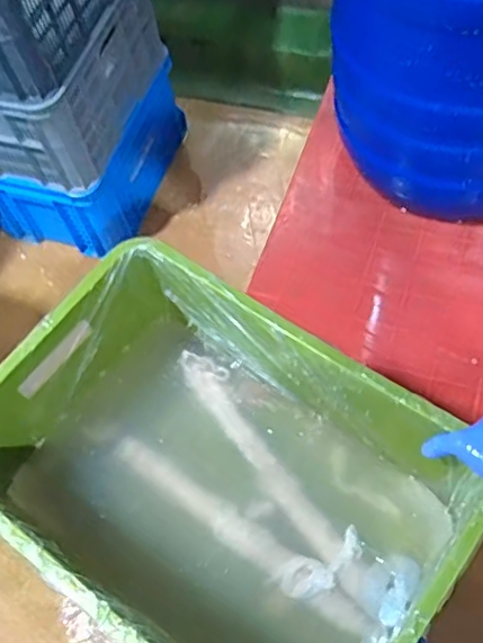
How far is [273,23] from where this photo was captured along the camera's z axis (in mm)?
2098

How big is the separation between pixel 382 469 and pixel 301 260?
0.804 meters

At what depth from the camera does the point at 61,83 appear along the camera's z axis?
139.0 centimetres

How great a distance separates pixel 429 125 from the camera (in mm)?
1269

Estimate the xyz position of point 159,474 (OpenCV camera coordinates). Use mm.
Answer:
(-108, 208, 878)

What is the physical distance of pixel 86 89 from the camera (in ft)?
4.868

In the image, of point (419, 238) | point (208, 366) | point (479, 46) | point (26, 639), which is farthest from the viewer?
point (419, 238)

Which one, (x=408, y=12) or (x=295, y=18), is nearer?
(x=408, y=12)

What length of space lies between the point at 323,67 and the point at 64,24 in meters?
0.860

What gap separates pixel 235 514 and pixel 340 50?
982 mm

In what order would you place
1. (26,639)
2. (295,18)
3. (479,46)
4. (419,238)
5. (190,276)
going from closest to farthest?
(190,276) → (479,46) → (26,639) → (419,238) → (295,18)

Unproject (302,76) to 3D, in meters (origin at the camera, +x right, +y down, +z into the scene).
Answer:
(0.190, -0.735, 2.054)

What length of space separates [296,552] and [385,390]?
0.255m

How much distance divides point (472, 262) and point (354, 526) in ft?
2.882

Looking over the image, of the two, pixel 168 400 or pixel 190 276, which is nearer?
pixel 190 276

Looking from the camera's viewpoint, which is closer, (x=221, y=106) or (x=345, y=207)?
(x=345, y=207)

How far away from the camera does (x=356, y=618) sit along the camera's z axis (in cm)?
75.3

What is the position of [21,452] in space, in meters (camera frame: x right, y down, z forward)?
(-0.285, 0.174, 0.865)

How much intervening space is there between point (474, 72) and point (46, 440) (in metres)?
0.914

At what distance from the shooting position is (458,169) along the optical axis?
1.358 metres

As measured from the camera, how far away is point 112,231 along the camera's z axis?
1.722 m

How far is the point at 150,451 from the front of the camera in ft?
2.949

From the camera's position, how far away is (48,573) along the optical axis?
0.625 metres
